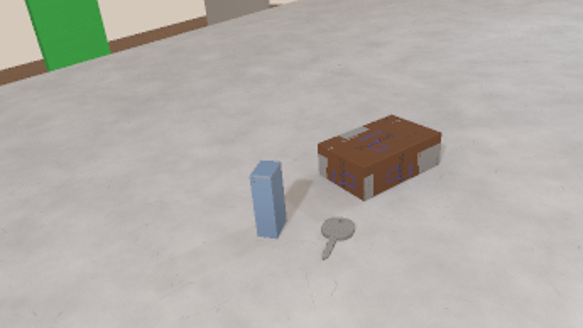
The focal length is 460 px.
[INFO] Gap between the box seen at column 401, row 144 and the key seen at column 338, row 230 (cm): 3.1
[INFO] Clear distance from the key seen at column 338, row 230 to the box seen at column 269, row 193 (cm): 3.0
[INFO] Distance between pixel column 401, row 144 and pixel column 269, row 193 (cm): 13.7
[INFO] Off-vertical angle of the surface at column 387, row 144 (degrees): 89
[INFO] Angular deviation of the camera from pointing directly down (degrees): 62
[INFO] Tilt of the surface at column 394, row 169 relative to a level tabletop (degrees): 90
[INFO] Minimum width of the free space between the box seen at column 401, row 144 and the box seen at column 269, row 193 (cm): 6.5
